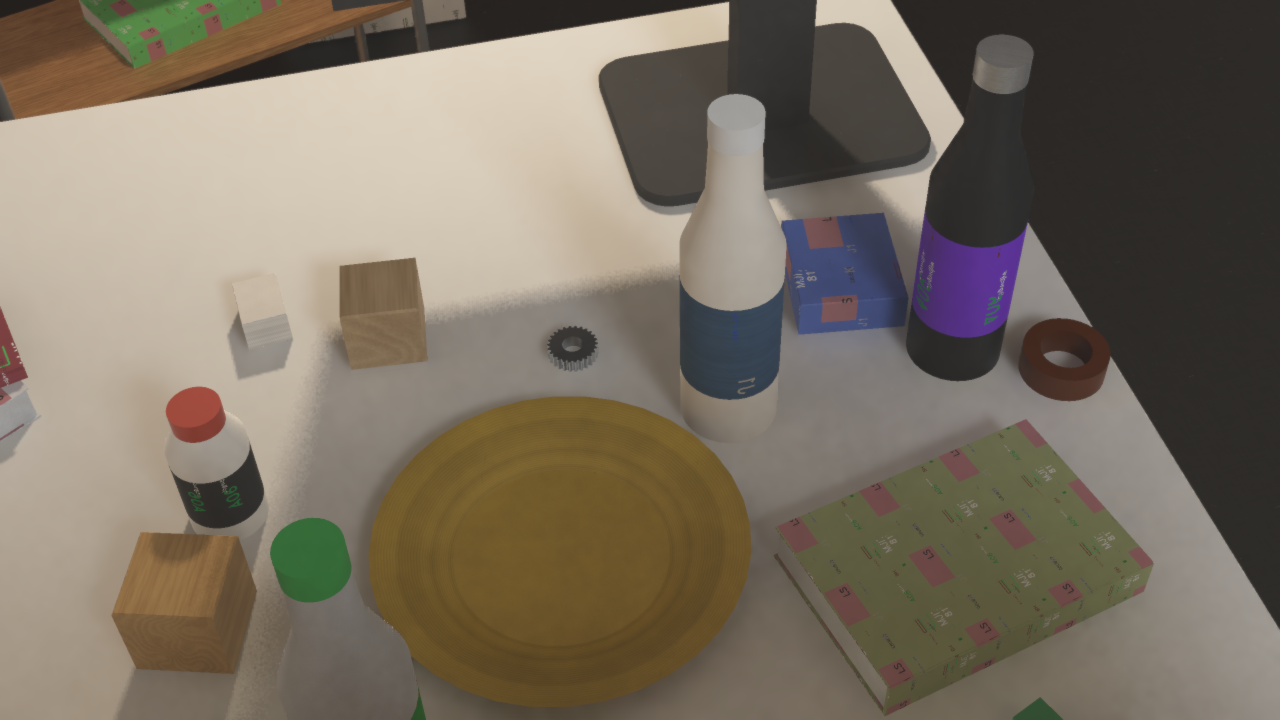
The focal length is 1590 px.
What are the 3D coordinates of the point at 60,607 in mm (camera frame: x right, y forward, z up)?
(-328, 903, -140)

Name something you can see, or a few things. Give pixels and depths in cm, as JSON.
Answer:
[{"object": "box", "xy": [843, 274], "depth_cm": 103.2}]

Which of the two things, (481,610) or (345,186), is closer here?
(481,610)

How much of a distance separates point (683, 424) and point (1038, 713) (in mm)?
281

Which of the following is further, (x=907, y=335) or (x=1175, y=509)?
(x=907, y=335)

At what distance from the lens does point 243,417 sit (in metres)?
0.997

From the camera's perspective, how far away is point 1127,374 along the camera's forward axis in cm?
210.2

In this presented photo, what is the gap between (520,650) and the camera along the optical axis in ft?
2.851

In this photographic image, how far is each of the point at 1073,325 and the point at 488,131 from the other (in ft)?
1.475

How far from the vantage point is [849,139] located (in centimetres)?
115.2

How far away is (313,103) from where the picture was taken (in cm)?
121.1

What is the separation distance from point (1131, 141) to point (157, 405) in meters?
1.803

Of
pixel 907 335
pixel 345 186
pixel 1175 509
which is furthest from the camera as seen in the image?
pixel 345 186

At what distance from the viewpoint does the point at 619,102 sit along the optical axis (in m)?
1.187

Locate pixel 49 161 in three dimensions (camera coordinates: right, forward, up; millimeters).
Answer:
(-434, 1172, 146)

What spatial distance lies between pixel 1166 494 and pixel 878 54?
1.442ft

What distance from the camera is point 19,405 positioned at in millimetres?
987

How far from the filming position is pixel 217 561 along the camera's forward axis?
855 millimetres
